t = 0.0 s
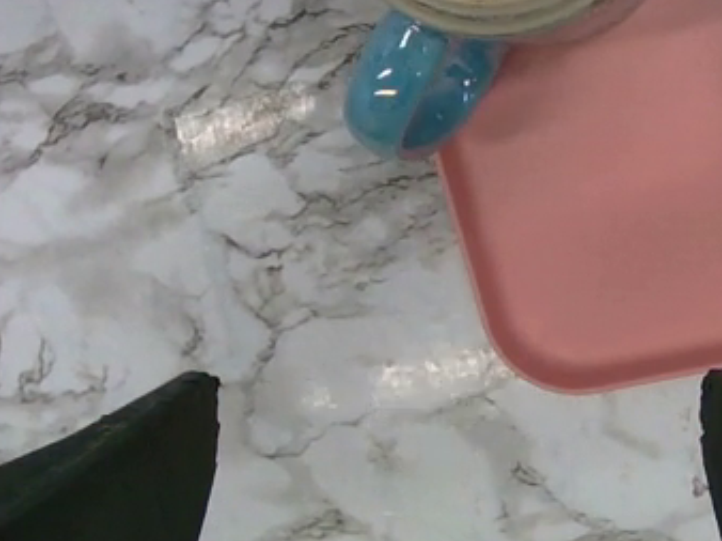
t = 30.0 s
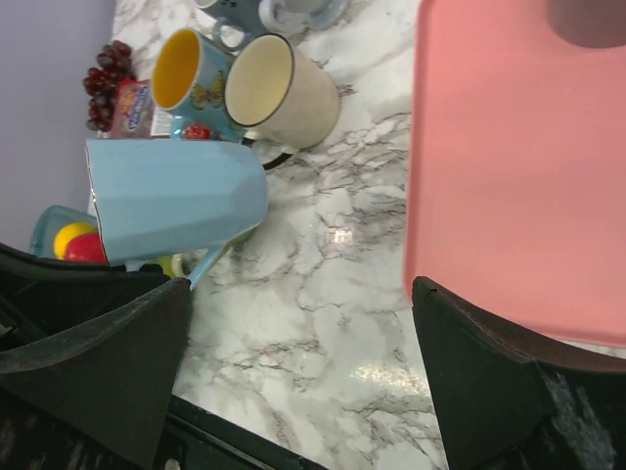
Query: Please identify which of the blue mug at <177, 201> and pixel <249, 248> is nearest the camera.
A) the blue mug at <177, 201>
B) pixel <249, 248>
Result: A) the blue mug at <177, 201>
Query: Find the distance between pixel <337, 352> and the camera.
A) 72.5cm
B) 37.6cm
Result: B) 37.6cm
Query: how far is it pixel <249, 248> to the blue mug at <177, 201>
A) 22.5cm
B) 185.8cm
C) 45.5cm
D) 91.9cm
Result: A) 22.5cm
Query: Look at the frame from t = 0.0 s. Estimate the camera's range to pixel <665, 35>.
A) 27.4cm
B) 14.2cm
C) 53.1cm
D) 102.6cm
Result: A) 27.4cm
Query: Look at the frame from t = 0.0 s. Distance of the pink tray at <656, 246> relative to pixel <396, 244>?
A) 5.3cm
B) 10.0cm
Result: B) 10.0cm
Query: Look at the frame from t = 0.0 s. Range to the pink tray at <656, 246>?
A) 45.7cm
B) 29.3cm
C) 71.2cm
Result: B) 29.3cm
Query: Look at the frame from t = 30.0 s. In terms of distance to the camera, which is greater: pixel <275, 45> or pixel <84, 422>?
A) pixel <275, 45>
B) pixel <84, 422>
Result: A) pixel <275, 45>
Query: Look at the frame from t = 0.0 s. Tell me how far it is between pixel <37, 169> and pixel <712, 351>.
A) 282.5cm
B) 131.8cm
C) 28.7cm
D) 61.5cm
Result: C) 28.7cm
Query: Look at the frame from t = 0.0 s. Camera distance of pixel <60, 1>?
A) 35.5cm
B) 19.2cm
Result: A) 35.5cm
